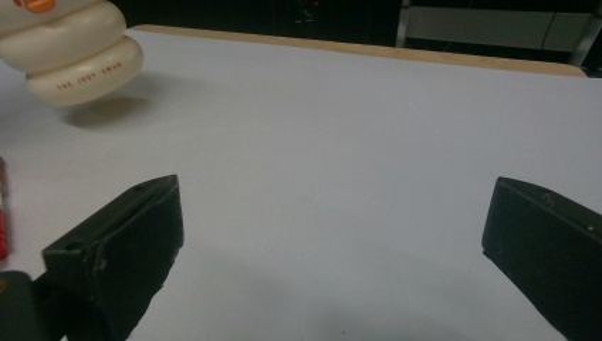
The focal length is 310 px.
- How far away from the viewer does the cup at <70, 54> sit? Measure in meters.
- 0.244 m.
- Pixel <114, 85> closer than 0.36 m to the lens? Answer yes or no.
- Yes.
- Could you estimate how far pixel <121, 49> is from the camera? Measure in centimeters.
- 26.6 cm.
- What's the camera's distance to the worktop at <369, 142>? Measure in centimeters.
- 25.5 cm.
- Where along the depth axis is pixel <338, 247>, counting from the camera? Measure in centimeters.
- 17.8 cm.
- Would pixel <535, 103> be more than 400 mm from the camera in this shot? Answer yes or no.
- No.
